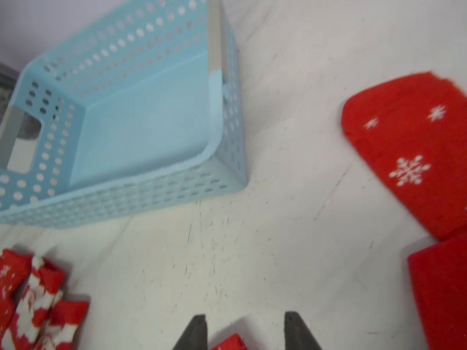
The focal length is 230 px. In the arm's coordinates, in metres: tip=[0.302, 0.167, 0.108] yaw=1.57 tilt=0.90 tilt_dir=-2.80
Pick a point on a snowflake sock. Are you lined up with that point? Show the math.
Snowflake sock: at (461, 161)
Where the gripper would land, going straight down: (291, 310)
Error right in the picture ≈ 0.126 m
Error up in the picture ≈ 0.092 m
Picture right, in the arm's axes = (cos(yaw), sin(yaw)) = (cos(1.57), sin(1.57)) = (0.001, 1.000)
Picture up, in the arm's axes = (-sin(yaw), cos(yaw)) = (-1.000, 0.001)
Move = error right × picture right + error up × picture up = 0.126 × (0.001, 1.000) + 0.092 × (-1.000, 0.001) = (-0.092, 0.126) m
Target = tip + move = (0.302, 0.167) + (-0.092, 0.126) = (0.210, 0.293) m
Length of the move = √((-0.092)² + 0.126²) = 0.156 m
Lined up (within 0.02 m)? 0.156 ≥ 0.02, so no
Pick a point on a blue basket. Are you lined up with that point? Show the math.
Blue basket: at (132, 97)
Where the gripper would land, going straight down: (291, 310)
Error right in the picture ≈ -0.211 m
Error up in the picture ≈ 0.259 m
Picture right, in the arm's axes = (cos(yaw), sin(yaw)) = (cos(1.57), sin(1.57)) = (0.001, 1.000)
Picture up, in the arm's axes = (-sin(yaw), cos(yaw)) = (-1.000, 0.001)
Move = error right × picture right + error up × picture up = -0.211 × (0.001, 1.000) + 0.259 × (-1.000, 0.001) = (-0.259, -0.211) m
Target = tip + move = (0.302, 0.167) + (-0.259, -0.211) = (0.043, -0.044) m
Length of the move = √((-0.259)² + (-0.211)²) = 0.334 m
Lined up (within 0.02 m)? 0.334 ≥ 0.02, so no
